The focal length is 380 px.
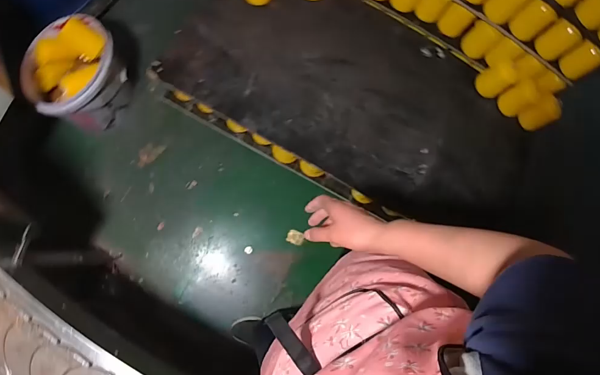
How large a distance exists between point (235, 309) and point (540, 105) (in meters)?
1.25

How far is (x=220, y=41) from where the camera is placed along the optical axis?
1.04 metres

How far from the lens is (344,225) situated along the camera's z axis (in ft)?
1.59

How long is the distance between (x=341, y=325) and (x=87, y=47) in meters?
1.16

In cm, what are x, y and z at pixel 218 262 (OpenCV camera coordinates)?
(-29.0, 26.5, 128.8)

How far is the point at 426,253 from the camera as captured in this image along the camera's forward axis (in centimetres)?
40.3

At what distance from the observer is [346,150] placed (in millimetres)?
1023

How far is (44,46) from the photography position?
36.84 inches

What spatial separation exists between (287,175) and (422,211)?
1.612 ft

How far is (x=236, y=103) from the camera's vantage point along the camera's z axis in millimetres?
1022

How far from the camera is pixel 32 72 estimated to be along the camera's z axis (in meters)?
0.94

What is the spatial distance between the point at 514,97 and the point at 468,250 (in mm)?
955

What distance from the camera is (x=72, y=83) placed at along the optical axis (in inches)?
39.05

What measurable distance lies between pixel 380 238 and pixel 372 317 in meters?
0.10

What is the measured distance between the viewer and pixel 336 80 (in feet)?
3.50

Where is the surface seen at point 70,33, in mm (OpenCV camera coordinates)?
(-743, -493, 965)

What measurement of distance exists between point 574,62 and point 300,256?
46.00 inches

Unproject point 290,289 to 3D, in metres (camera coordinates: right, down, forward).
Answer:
(-0.034, 0.358, 1.288)
